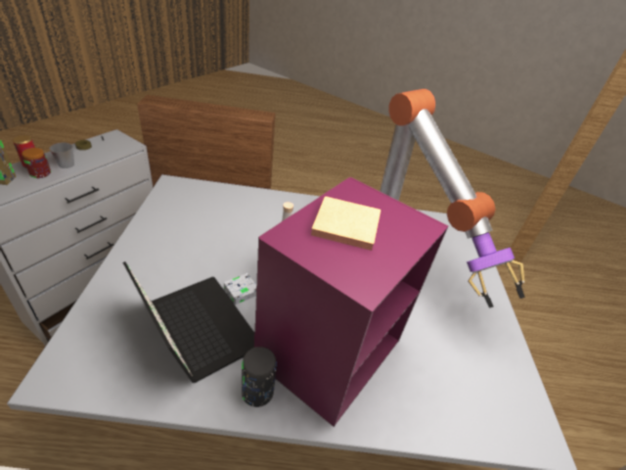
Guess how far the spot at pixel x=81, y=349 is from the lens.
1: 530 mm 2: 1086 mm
2
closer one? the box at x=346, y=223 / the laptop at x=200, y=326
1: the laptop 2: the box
2
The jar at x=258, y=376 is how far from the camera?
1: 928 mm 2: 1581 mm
1
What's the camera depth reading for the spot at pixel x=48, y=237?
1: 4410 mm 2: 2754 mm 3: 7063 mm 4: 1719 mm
4
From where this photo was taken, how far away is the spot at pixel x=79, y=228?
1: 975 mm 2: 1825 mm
2
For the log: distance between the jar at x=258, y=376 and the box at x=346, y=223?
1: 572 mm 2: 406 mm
2
